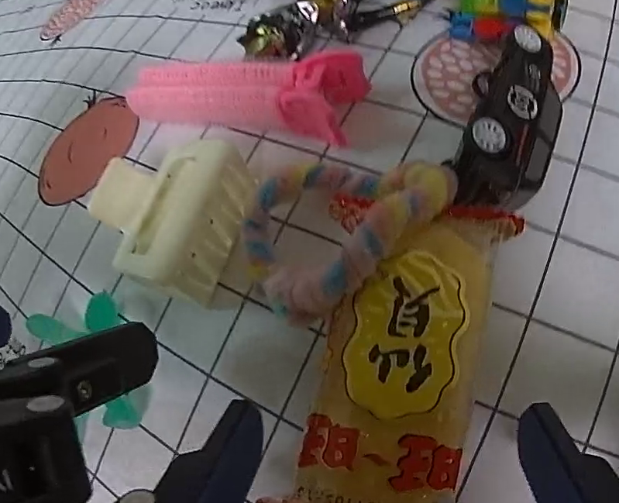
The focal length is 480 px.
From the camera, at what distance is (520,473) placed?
0.11 m

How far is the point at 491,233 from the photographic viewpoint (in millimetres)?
135

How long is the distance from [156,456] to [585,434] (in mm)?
142

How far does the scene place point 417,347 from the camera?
0.12 meters

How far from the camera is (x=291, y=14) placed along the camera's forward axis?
0.20 meters

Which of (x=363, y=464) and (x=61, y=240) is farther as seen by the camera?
(x=61, y=240)

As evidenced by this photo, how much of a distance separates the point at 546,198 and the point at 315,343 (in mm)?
89

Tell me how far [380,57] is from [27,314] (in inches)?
7.91

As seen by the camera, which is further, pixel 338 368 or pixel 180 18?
pixel 180 18

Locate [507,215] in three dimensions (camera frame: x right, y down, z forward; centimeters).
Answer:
(6.1, -1.2, 13.7)

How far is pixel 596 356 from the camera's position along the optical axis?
0.12 metres

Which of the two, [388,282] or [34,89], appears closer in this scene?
[388,282]

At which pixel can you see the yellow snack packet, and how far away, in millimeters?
(400, 370), 122 millimeters

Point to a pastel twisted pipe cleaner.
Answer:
(370, 225)

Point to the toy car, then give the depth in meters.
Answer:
(514,122), 0.134 meters

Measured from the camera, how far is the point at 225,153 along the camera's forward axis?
166 millimetres

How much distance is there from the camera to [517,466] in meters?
0.11

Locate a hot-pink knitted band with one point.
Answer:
(238, 87)

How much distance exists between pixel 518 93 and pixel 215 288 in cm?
12.5

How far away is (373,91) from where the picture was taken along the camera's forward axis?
0.592 ft

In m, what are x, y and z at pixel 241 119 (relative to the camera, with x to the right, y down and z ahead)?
(-0.029, -0.054, 0.190)
